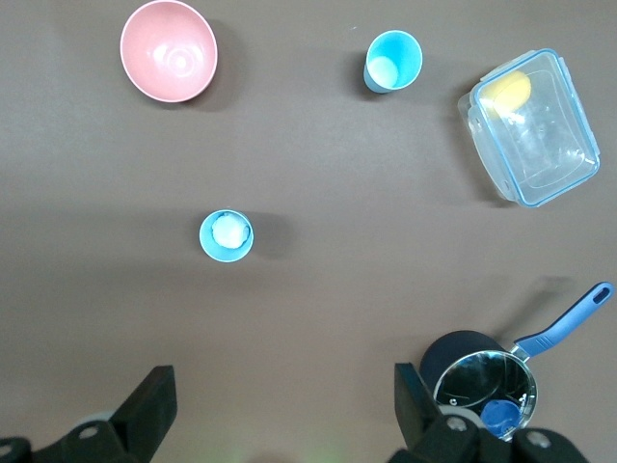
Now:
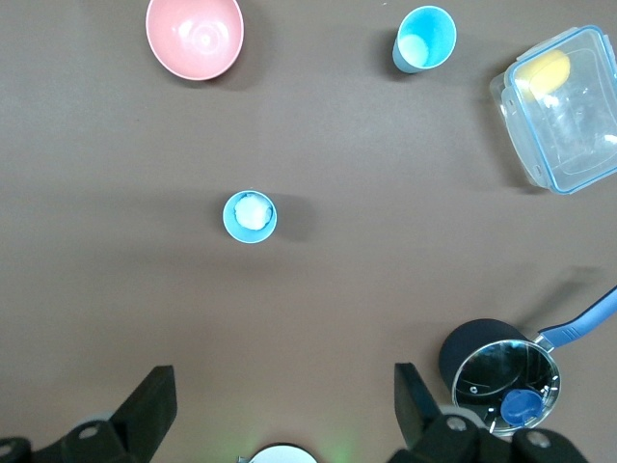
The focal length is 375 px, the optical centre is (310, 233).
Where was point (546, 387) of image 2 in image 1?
[524, 395]
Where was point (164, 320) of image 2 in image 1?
[142, 342]
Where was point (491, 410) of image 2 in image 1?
hidden
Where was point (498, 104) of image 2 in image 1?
[466, 122]
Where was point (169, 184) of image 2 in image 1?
[145, 205]
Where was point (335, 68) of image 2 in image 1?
[309, 89]
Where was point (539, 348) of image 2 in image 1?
[515, 358]
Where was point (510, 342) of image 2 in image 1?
[487, 353]
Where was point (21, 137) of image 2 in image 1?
out of view
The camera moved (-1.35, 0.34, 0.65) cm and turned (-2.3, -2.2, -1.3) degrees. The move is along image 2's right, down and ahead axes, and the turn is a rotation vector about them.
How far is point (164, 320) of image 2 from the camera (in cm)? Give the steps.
In image 1: (142, 342)
Lens distortion: small
Without the rotation = (142, 342) rotated by (2.3, 2.2, 1.3) degrees = (158, 321)
Disparity in x = 158 - 164 = -6 px, too small to triangulate
Depth by eye ≈ 65.7 cm
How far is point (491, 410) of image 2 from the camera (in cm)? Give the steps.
In image 1: hidden, so can't triangulate
Depth by eye ≈ 59.2 cm
